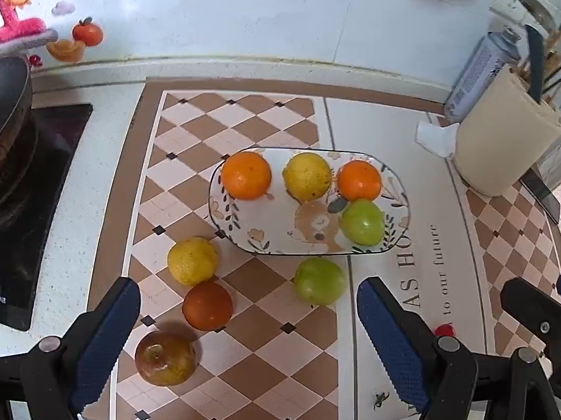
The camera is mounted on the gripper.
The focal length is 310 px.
Would a person carrying the reddish apple at x=165, y=357 over to the green fruit at x=319, y=280 have to move it toward the right or the left side of the photo?
(1) left
(2) right
2
To reach the reddish apple at x=165, y=357, which way would the patterned oval plate at x=270, y=235 need to slide across the image, right or left?
(1) left
(2) right
1
Find the green fruit at x=319, y=280 in the image. Is the yellow citrus at x=192, y=260 to the right or left of it?
(1) left
(2) right
1
Is the yellow citrus at x=192, y=260 thinner than 3 centimeters across?
(1) No
(2) Yes
1
